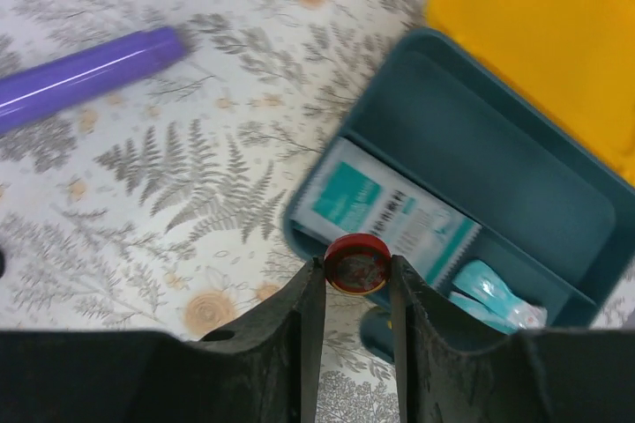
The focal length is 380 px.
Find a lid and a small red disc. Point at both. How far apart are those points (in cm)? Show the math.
Lid: at (604, 61), depth ≈ 30.2 cm
Small red disc: at (357, 255), depth ≈ 13.9 cm
Offset across the image ≈ 24.0 cm
Depth offset = 30.2 - 13.9 = 16.3 cm
Distance = sqrt(offset across the image^2 + depth offset^2) = sqrt(24.0^2 + 16.3^2) = 29.0 cm
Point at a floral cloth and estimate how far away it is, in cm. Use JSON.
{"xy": [139, 187], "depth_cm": 32.4}
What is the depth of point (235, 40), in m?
0.32
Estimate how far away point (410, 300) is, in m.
0.10
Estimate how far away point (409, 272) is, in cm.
12.1
